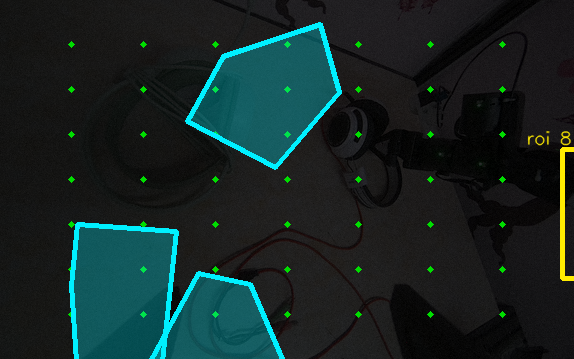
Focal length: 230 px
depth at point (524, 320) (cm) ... 63
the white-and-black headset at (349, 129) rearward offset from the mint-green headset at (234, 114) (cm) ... 13
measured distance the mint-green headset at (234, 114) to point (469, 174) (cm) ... 38
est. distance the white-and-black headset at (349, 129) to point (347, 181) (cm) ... 10
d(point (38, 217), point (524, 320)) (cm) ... 104
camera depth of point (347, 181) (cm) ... 47
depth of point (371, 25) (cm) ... 64
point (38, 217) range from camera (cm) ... 24
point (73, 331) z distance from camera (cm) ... 23
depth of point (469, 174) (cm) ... 37
